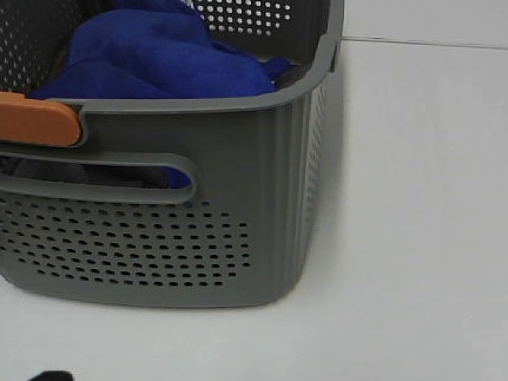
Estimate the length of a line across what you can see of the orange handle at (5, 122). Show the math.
Physical span: about 2.5 cm
Edge pixels: (3, 141), (10, 92)
Span in the image = sqrt((10 - 3)^2 + (141 - 92)^2) = 49 px
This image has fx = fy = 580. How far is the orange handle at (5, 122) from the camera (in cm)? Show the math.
Depth = focal length * physical span / span in the image = 580 * 2.5 / 49 = 29.6 cm
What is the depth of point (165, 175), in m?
0.40
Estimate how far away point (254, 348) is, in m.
0.41
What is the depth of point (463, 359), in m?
0.41
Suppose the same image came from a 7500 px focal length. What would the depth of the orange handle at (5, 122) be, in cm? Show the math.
Depth = focal length * physical span / span in the image = 7500 * 2.5 / 49 = 382.7 cm
